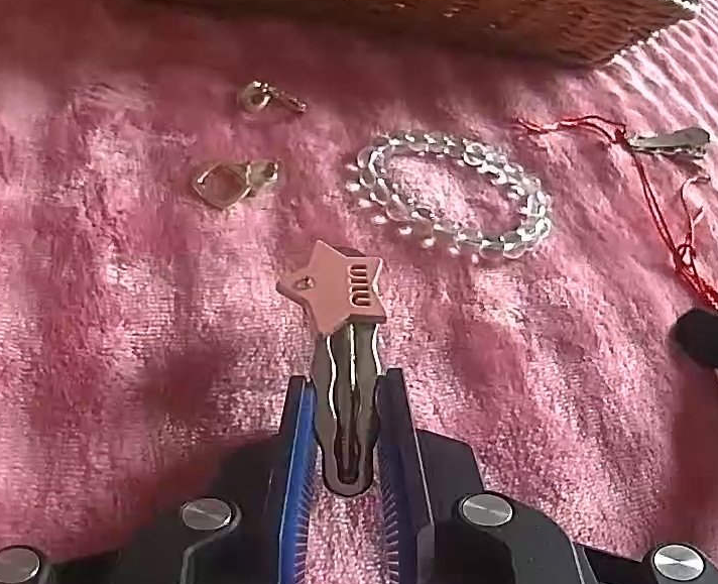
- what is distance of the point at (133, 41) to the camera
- 20cm
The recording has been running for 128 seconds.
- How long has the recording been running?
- It has been running for 128 seconds.
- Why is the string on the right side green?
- The string on the right side is red, not green.
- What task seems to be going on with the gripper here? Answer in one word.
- Grasping
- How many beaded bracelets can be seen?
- There is one beaded bracelet.
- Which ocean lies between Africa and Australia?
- The Indian Ocean lies between Africa and Australia.
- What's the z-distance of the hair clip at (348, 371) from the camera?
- 13cm
